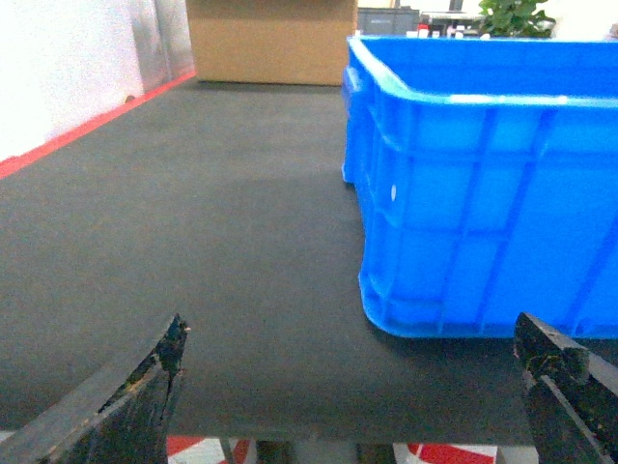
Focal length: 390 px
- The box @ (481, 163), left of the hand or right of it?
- right
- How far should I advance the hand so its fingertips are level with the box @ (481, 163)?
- 126 mm
